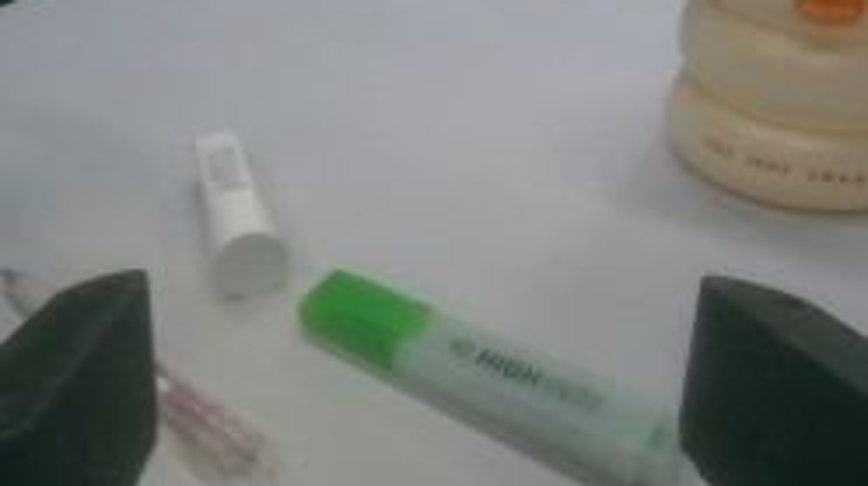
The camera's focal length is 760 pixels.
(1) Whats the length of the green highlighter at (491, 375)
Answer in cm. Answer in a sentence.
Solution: In real life, the green highlighter at (491, 375) is about 11.8 centimeters long.
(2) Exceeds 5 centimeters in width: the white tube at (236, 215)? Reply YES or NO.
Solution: NO
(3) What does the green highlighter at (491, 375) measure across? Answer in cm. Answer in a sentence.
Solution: The estimated width of the green highlighter at (491, 375) is 2.1 centimeters.
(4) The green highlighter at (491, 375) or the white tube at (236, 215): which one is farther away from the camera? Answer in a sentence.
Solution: Depth comparison of the green highlighter at (491, 375) and the white tube at (236, 215): the farther is the white tube.
